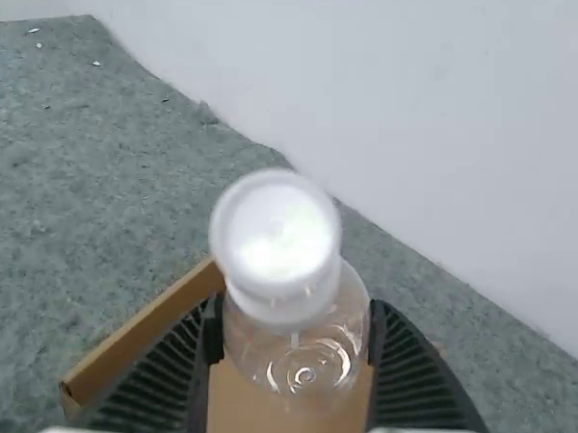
[INFO] point (x=23, y=184) or point (x=158, y=149) farther away: point (x=158, y=149)
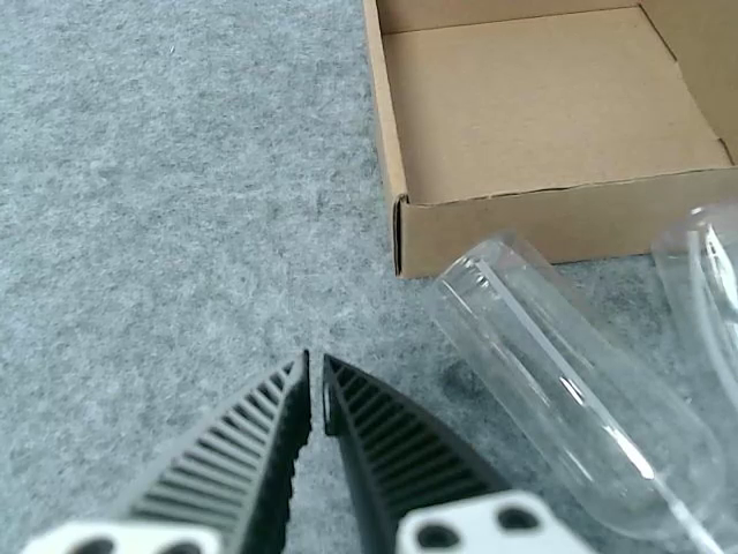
[INFO] point (x=635, y=115) or the bottle at (x=566, y=382) farther away: point (x=635, y=115)
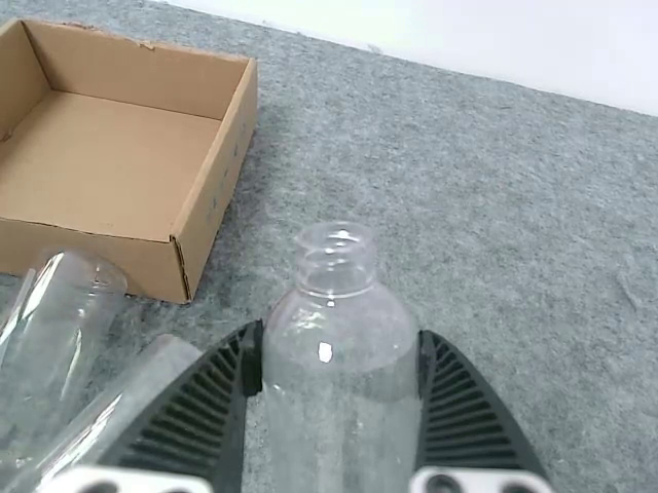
[INFO] point (x=157, y=196) or the upright bottle at (x=337, y=294) farther away: point (x=157, y=196)
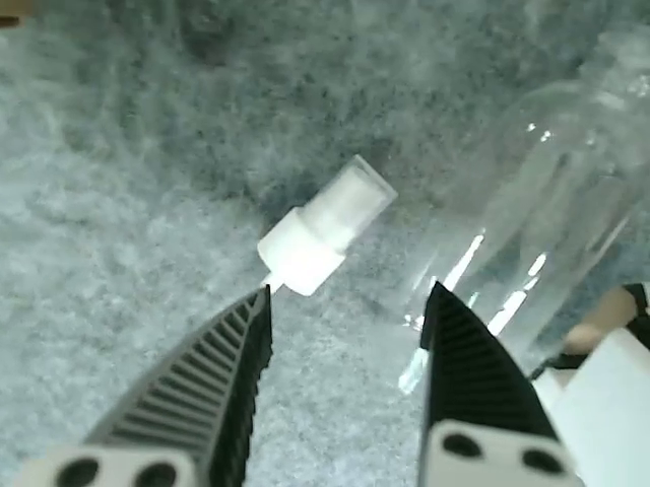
[INFO] point (x=284, y=30) or point (x=79, y=371) farther away: point (x=79, y=371)
